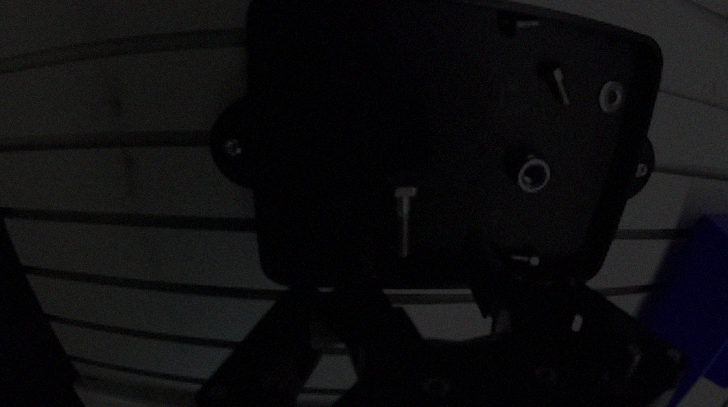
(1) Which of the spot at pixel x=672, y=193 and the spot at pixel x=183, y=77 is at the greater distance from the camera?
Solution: The spot at pixel x=672, y=193.
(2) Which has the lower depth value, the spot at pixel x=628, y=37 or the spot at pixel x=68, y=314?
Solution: The spot at pixel x=628, y=37.
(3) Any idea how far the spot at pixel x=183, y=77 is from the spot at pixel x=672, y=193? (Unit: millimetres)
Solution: 298 mm.
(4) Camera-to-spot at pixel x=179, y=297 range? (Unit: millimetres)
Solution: 249 mm.
